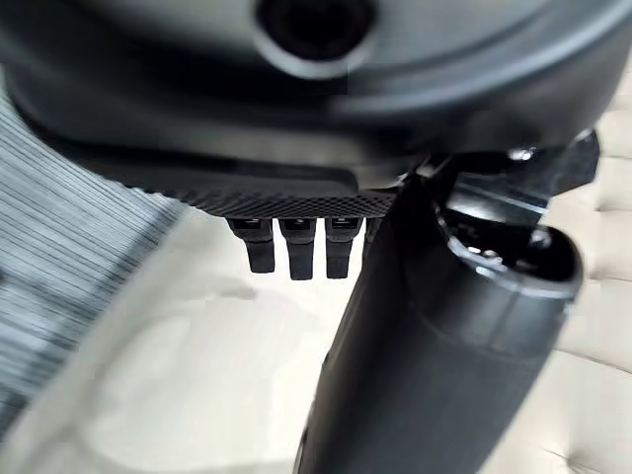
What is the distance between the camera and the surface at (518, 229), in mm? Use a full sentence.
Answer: The surface at (518, 229) is at a depth of 63 mm.
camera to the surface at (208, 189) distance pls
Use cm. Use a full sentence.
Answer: From the viewpoint of this photo, the surface at (208, 189) is 6.6 cm away.
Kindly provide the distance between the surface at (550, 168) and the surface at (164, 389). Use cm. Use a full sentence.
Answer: As the crow flies, the surface at (550, 168) to the surface at (164, 389) is 29.6 cm.
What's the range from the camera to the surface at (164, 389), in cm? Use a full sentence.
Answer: Measured from the camera, the surface at (164, 389) is 25.1 cm away.
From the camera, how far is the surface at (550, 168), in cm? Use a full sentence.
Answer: In this image, the depth of the surface at (550, 168) is roughly 6.0 cm.
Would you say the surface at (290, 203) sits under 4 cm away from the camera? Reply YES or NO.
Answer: NO
